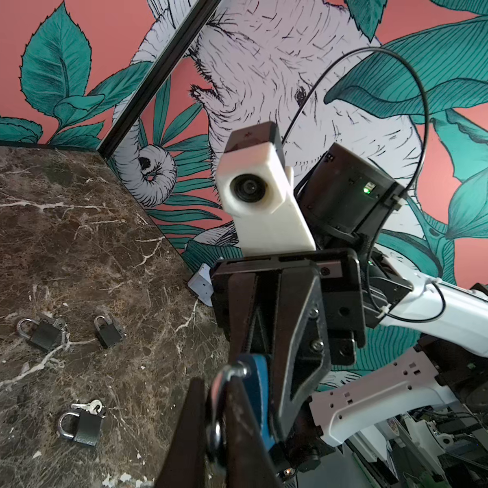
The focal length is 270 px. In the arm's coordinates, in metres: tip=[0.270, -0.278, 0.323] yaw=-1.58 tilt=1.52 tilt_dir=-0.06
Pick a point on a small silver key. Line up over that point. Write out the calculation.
Small silver key: pixel (90, 407)
Where the gripper would land: (212, 393)
Offset right in the picture: about 0.065 m (measured in the arm's xy plane; from this camera angle, the point appears left of the landing spot)
Offset up in the picture: about 0.151 m (measured in the arm's xy plane; from this camera angle, the point appears below the landing spot)
Picture right, in the arm's axes = (cos(yaw), sin(yaw)) = (cos(-1.58), sin(-1.58)) = (-0.009, -1.000)
Picture up, in the arm's axes = (-sin(yaw), cos(yaw)) = (1.000, -0.009)
Move = offset right * picture right + offset up * picture up = 0.065 * (-0.009, -1.000) + 0.151 * (1.000, -0.009) = (0.150, -0.066) m
Target = tip + move = (0.270, -0.278) + (0.150, -0.066) = (0.420, -0.344) m
Distance to move = sqrt(0.150^2 + (-0.066)^2) = 0.164 m
Lined up to begin with (within 0.02 m)? 0.164 >= 0.02, so no
